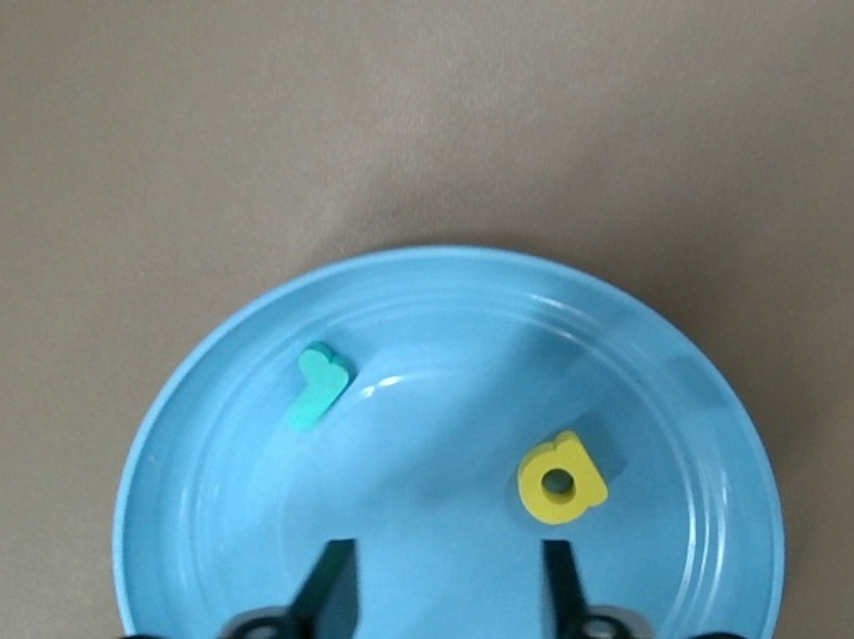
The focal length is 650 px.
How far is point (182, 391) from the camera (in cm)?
18.3
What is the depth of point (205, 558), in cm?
20.6
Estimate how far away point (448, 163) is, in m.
0.191
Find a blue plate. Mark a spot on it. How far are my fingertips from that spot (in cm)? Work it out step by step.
Where the fingertips would meet: pixel (447, 573), depth ≈ 16.4 cm
Blue plate: pixel (485, 351), depth ≈ 19.7 cm
Ahead = object depth - fingertip depth = 19.7 - 16.4 = 3.3 cm
Right of the fingertips ≈ 1.0 cm
Down from the fingertips ≈ -5.6 cm
Total distance = √(ahead² + right² + down²) = √(3.3² + 1.0² + (-5.6)²) = 6.6 cm
